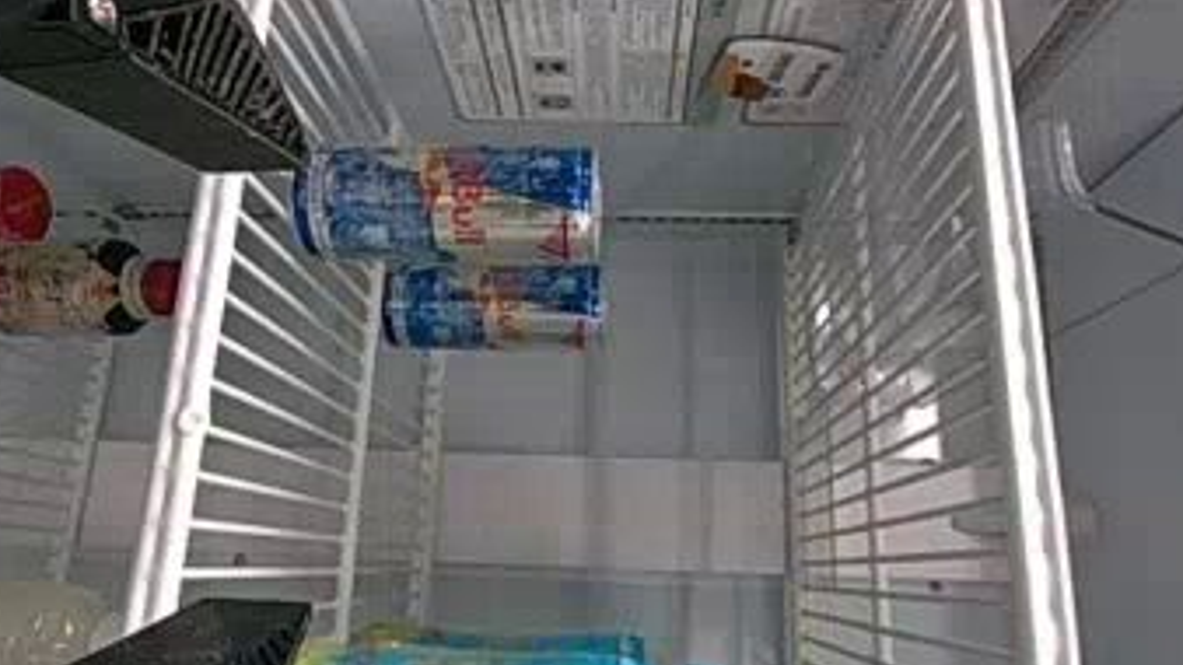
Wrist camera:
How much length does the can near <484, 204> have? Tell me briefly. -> Estimated 129 millimeters.
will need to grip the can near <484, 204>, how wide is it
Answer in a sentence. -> It's about 47 millimeters across.
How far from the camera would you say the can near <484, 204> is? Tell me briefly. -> Around 319 millimeters.
